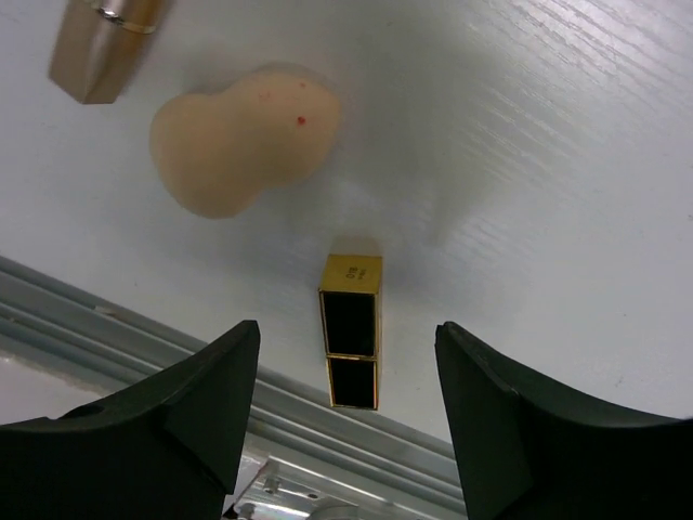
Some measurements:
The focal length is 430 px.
estimated depth of the rose-gold tube located at (106, 38): 118 mm
more remote of the metal rail located at (130, 325) and the black-gold lipstick located at (350, 330): the metal rail
the point at (469, 374) z distance from camera: 105 mm
depth of the point at (626, 360): 187 mm
measured distance the black-gold lipstick located at (350, 330) to the rose-gold tube located at (106, 38): 124 mm
camera-to-point at (496, 466) distance: 88 mm
the point at (75, 465) camera distance: 50 mm
more remote of the point at (142, 69) and the point at (483, 252): the point at (483, 252)
